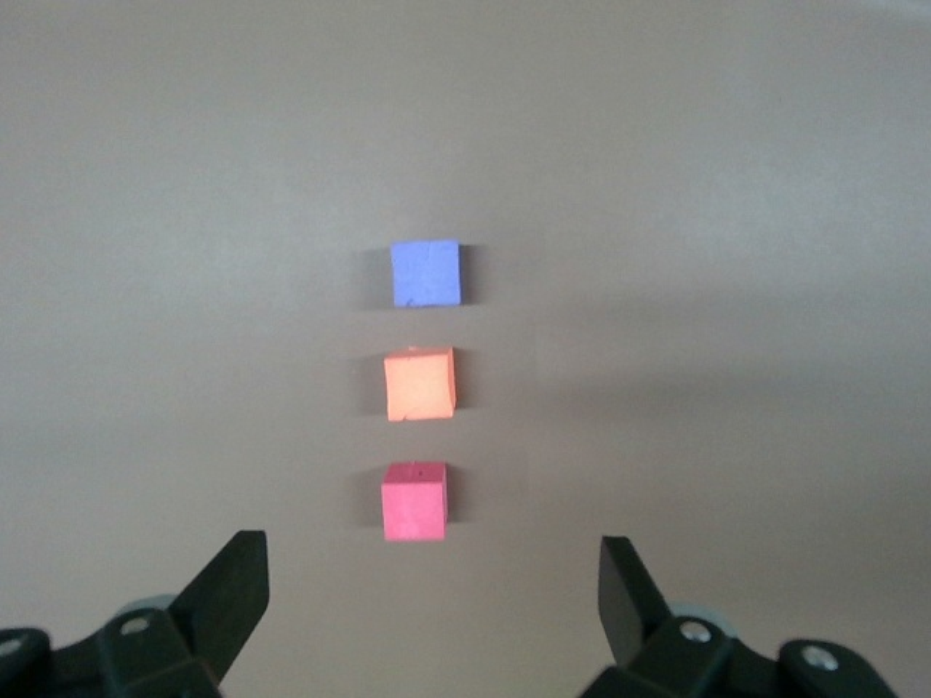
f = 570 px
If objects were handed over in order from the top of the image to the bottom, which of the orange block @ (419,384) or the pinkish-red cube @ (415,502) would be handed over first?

the orange block

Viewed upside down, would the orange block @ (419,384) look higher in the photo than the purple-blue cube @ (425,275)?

yes

